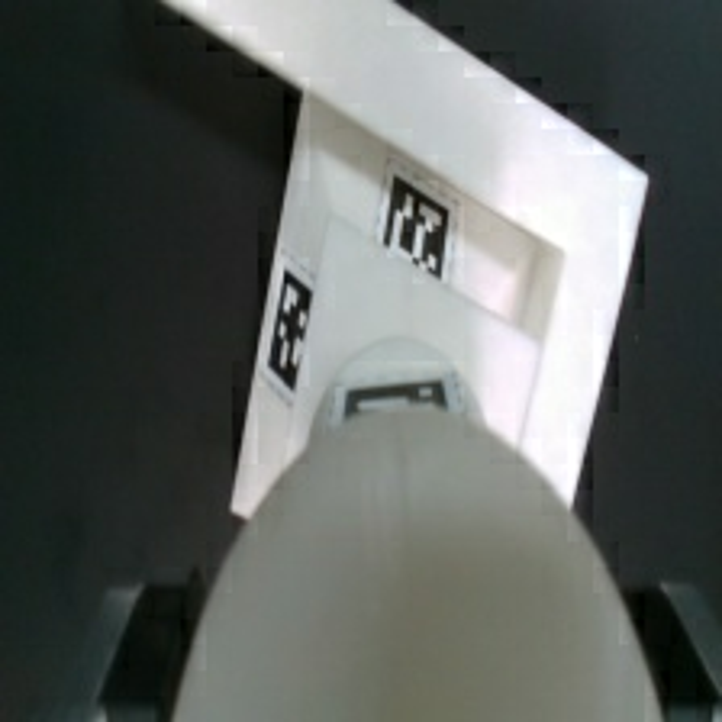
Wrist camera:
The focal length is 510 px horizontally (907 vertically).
* **distance from camera to point (314, 236):** 16.4 cm
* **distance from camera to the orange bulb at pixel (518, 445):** no orange bulb in this image
* **camera-to-point (704, 672) distance:** 7.8 cm
* **bulb position in the image:** (388, 549)
